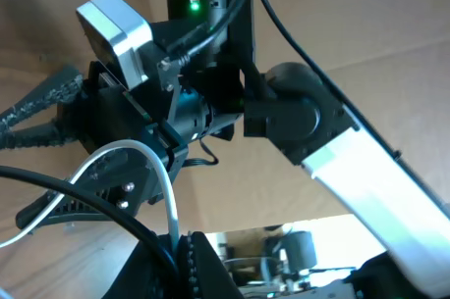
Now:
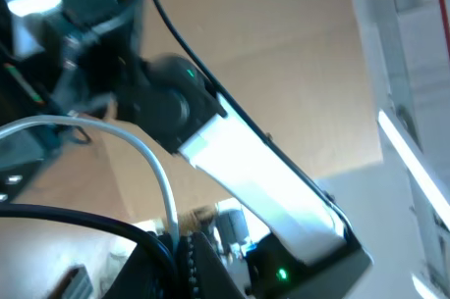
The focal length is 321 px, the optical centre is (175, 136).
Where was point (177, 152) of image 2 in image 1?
[300, 164]
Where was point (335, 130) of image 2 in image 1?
[444, 154]
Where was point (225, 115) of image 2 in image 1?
[356, 127]
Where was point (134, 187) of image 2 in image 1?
[211, 197]
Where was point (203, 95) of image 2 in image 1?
[336, 104]
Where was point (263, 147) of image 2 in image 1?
[392, 164]
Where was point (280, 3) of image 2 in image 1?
[382, 13]
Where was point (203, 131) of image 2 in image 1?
[332, 144]
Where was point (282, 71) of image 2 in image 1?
[381, 85]
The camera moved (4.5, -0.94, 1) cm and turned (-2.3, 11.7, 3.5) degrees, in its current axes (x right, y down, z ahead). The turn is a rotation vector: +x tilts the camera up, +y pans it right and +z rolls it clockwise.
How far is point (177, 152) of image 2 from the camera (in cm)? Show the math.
Match in image 1: (300, 164)
Lens distortion: small
Without the rotation = (300, 164) rotated by (2.3, -11.7, -3.5) degrees = (230, 145)
Disparity in x = 230 - 177 = 53 px
Pixels from centre = 230 - 175 = 55 px
Depth = (focal length × move right - pixels from centre × move ahead) / disparity = (321 × 4.5 - 55 × 1) / 53 = (1444.5 - 55) / 53 = 1389.5 / 53 = 26.2 cm
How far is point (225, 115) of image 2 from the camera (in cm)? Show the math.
Match in image 1: (356, 127)
Lens distortion: small
Without the rotation = (356, 127) rotated by (2.3, -11.7, -3.5) degrees = (277, 107)
Disparity in x = 277 - 225 = 52 px
Pixels from centre = 277 - 175 = 102 px
Depth = (focal length × move right - pixels from centre × move ahead) / disparity = (321 × 4.5 - 102 × 1) / 52 = (1444.5 - 102) / 52 = 1342.5 / 52 = 25.8 cm
